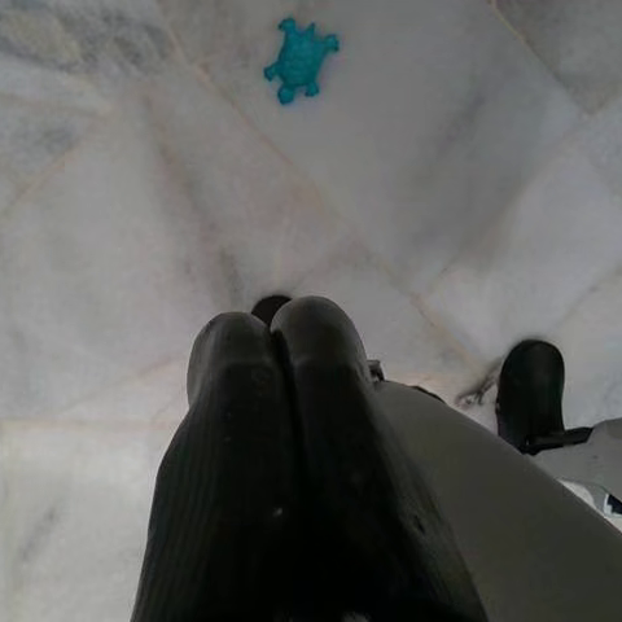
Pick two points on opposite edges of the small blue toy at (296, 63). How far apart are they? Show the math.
Physical span ≈ 8.9 cm
Opposite edges: (280, 100), (314, 24)
Apparent span = √((314 - 280)² + (100 - 24)²) = 83 px
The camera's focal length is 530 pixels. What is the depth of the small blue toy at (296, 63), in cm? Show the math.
Depth = focal length · physical span / apparent span = 530 · 8.9 / 83 = 56.8 cm
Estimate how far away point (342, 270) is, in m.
0.62
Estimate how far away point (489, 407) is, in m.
0.64
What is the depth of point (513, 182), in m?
0.60
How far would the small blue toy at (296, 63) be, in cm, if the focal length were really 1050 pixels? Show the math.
Depth = focal length · physical span / apparent span = 1050 · 8.9 / 83 = 112.6 cm
